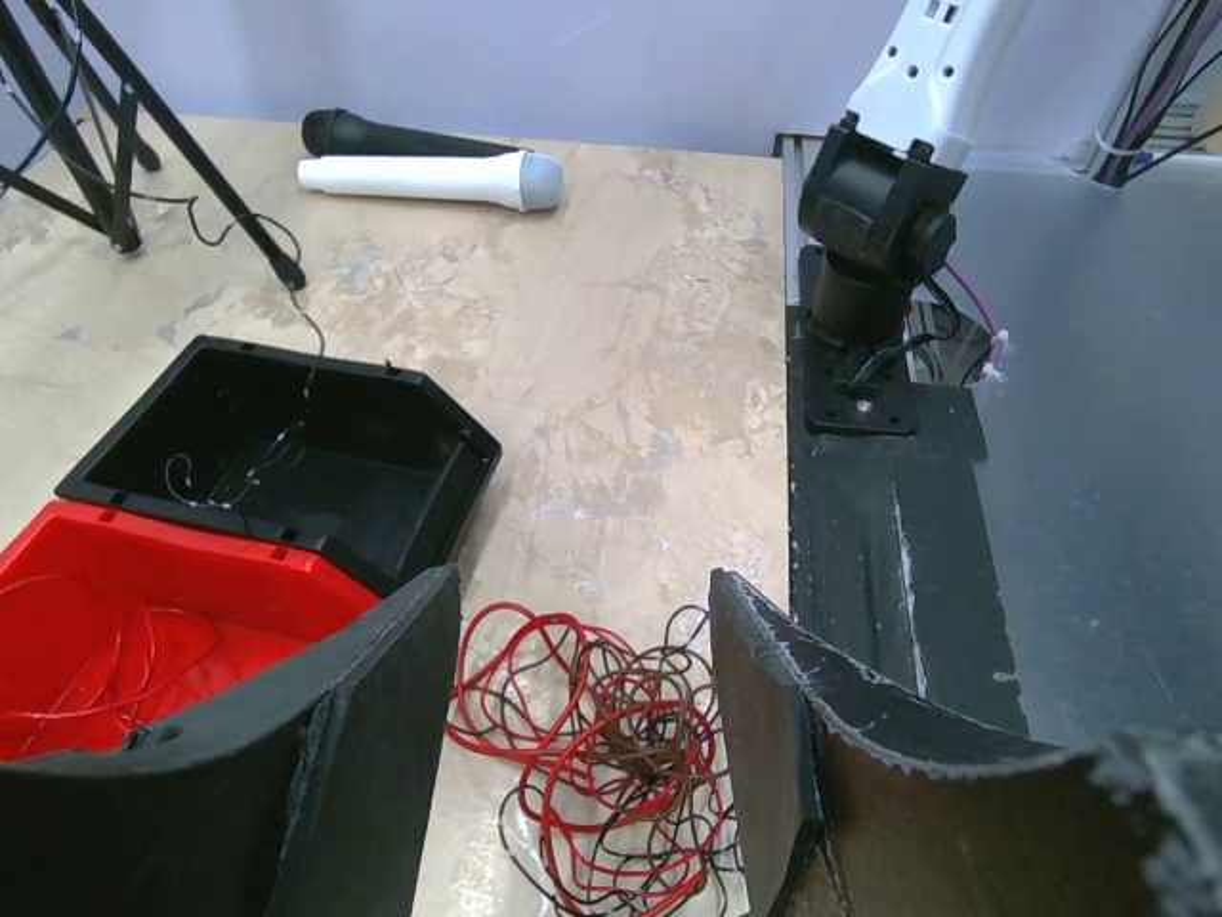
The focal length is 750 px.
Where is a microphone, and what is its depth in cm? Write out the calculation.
Pixel: (430, 176)
Opposite edges: (298, 181), (564, 181)
Span in the image = 564 - 298 = 266 px
Physical span ≈ 23.9 cm
Depth = focal length × physical span / span in the image = 750 × 23.9 / 266 = 67.4 cm
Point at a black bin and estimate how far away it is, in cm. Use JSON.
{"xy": [289, 461], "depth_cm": 46.2}
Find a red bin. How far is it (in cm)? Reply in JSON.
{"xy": [115, 633], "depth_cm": 38.4}
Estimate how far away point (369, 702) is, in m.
0.09
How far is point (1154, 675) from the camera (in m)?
0.37
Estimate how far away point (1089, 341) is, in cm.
53.4
